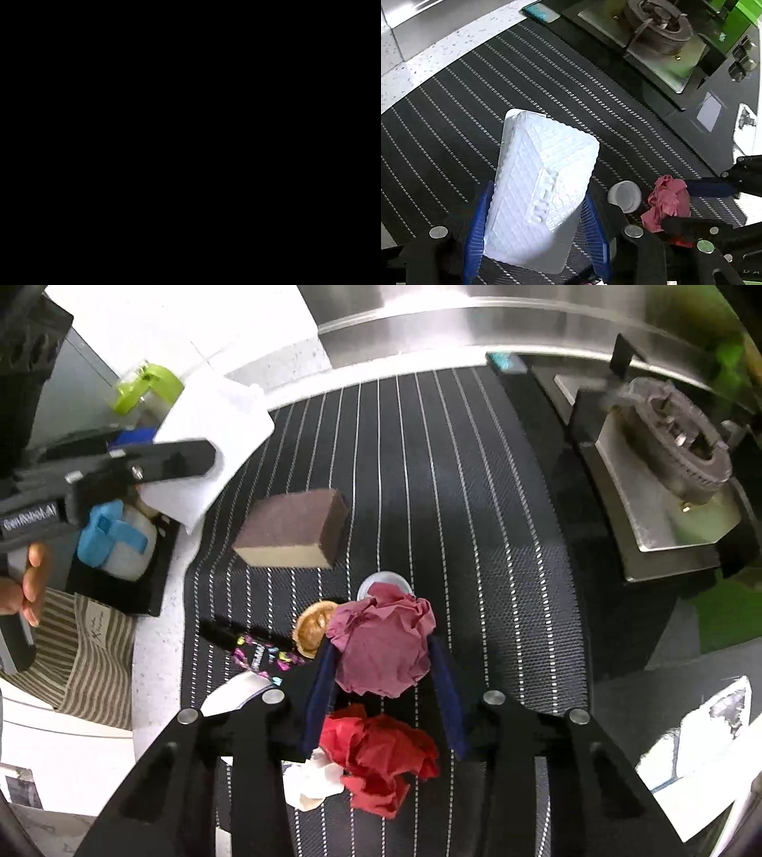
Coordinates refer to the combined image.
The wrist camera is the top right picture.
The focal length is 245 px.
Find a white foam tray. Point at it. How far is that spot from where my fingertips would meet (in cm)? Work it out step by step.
Where the fingertips would meet: pixel (534, 188), depth: about 13.1 cm
White foam tray: pixel (541, 189), depth: about 9.7 cm
Forward = object depth - fingertip depth = 9.7 - 13.1 = -3.4 cm
Right of the fingertips: about 0.3 cm
Down from the fingertips: about -0.8 cm
Straight-line distance = sqrt(forward^2 + right^2 + down^2) = sqrt((-3.4)^2 + 0.3^2 + (-0.8)^2) = 3.5 cm
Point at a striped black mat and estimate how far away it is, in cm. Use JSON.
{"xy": [460, 103], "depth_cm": 25.4}
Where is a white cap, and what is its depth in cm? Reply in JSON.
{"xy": [625, 196], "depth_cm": 21.6}
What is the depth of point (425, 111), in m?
0.244
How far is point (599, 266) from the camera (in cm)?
7.0
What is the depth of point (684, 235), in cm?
14.7
